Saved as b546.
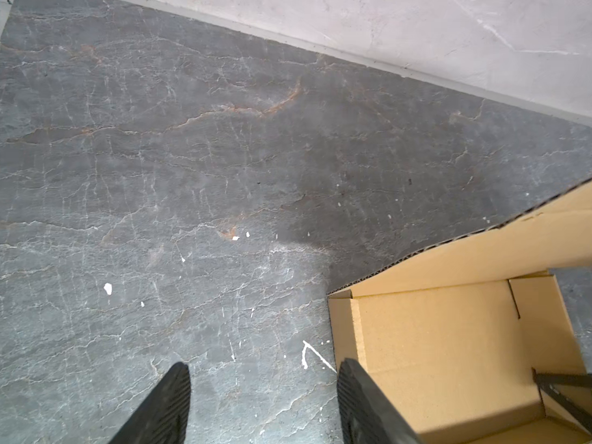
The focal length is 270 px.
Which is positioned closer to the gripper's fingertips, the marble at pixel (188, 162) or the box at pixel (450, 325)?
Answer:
marble
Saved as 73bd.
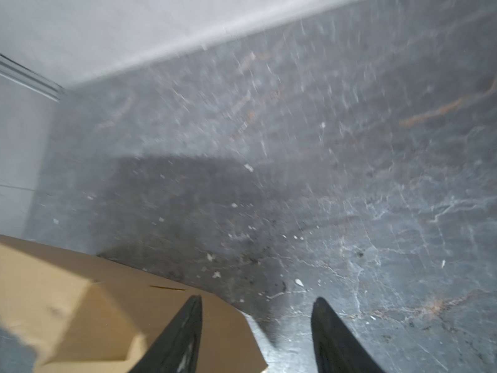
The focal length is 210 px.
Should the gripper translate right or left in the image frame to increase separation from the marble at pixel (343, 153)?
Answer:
left
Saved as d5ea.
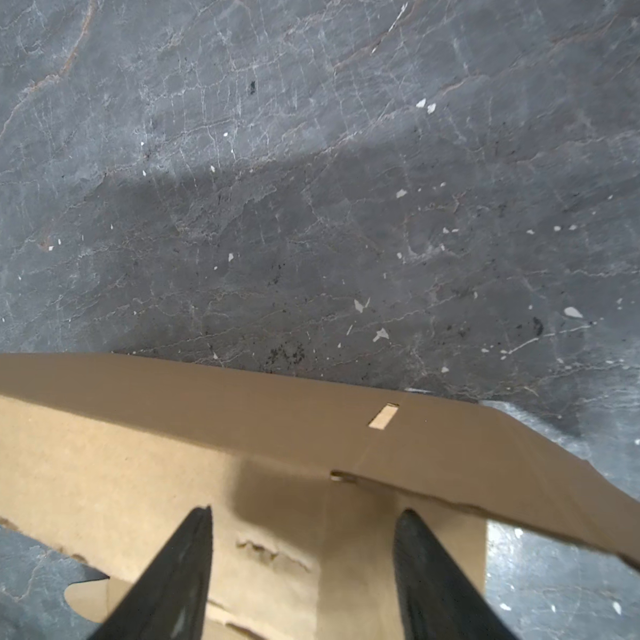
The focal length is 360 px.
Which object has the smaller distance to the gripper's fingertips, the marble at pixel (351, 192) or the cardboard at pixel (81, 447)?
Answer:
cardboard
